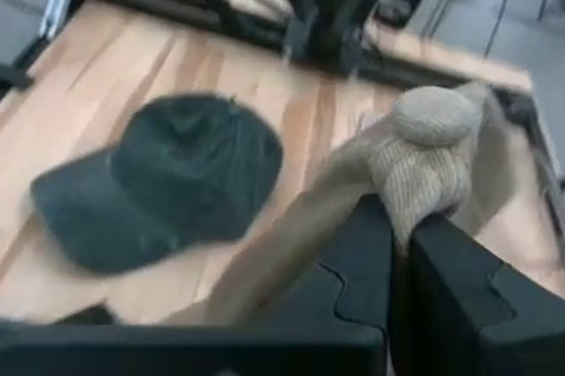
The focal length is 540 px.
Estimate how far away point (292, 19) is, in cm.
88.0
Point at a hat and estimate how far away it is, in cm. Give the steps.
Location: (162, 193)
Edges: (68, 254), (264, 123)
Size in pixels = √((264 - 68)² + (254 - 123)²) = 236 px
Real size ≈ 22.3 cm
Distance from the camera = focal length · real size / size in pixels = 540 · 22.3 / 236 = 51.0 cm
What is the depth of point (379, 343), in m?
0.037
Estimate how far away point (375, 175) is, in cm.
10.6
